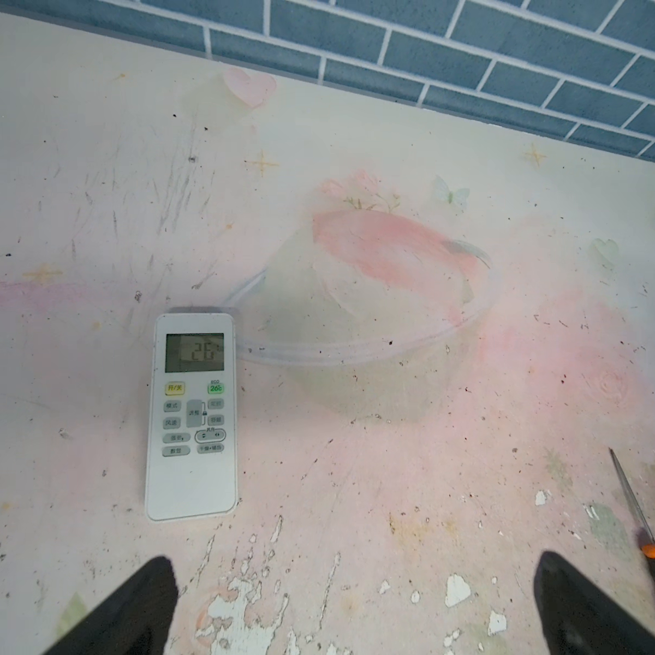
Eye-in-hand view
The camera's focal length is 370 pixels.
- What's the forward offset of the white remote control at (192, 419) from the fingertips along the tool axis, in metres? Use a full sentence.
- Projected onto the approach axis, the distance from the fingertips to the white remote control at (192, 419) comes to 0.140 meters.
- To center the gripper on the white remote control at (192, 419), go left or right? Use a full sentence.
- With respect to the fingers, the white remote control at (192, 419) is located on the left.
